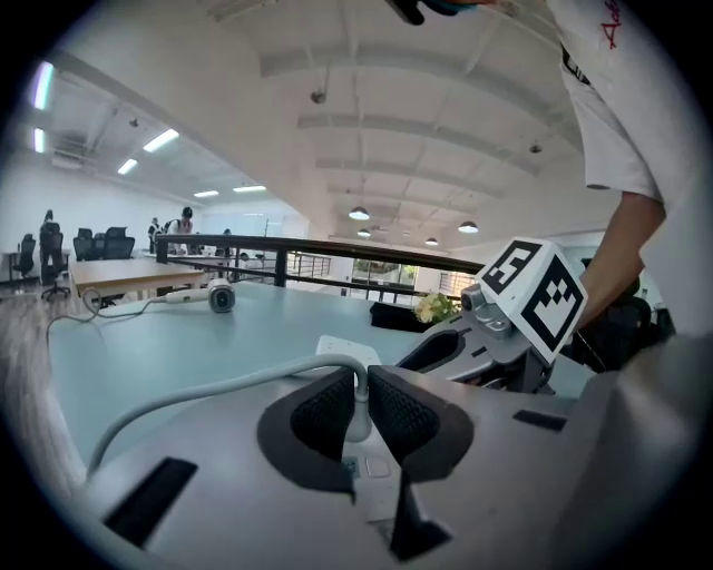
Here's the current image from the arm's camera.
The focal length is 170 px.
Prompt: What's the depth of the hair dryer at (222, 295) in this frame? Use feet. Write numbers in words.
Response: one foot

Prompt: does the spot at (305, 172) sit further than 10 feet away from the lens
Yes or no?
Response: yes

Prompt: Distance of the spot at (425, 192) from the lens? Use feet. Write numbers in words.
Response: seventeen feet

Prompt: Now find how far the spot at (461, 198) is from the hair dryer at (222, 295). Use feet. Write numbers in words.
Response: twenty-two feet

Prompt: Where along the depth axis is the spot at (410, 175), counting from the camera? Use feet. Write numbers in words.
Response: fourteen feet

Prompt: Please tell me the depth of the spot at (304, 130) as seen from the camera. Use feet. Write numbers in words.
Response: nine feet

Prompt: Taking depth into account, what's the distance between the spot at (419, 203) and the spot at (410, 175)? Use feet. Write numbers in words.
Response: five feet

